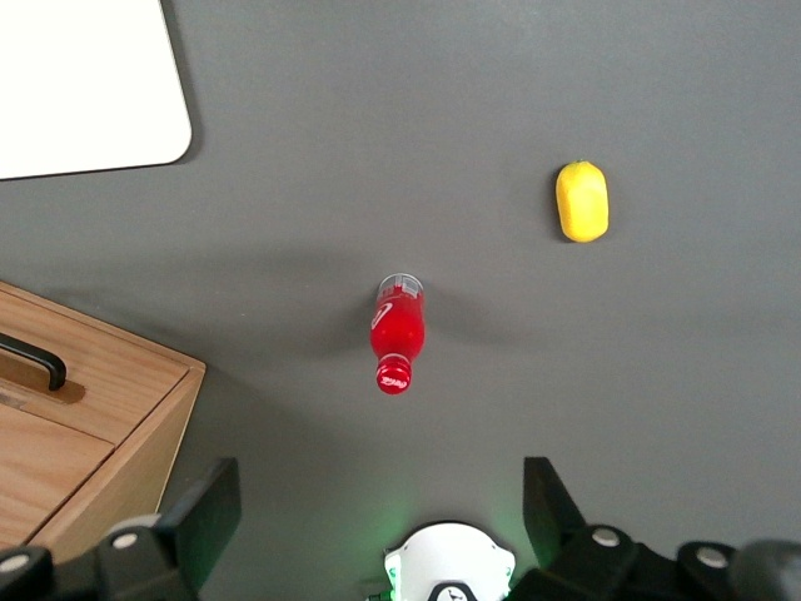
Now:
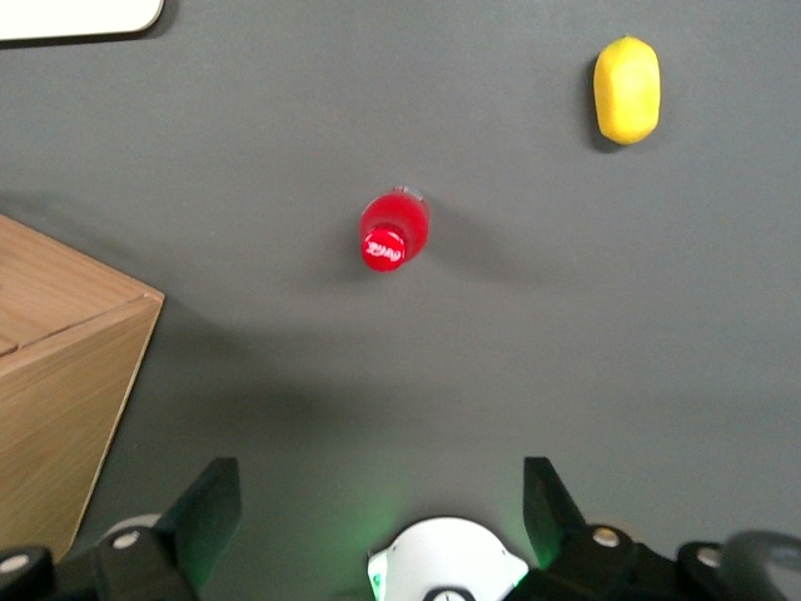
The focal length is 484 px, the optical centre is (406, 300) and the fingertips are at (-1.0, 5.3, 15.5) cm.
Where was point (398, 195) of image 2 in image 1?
[399, 298]
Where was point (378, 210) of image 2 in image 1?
[386, 321]
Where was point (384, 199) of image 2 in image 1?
[389, 307]
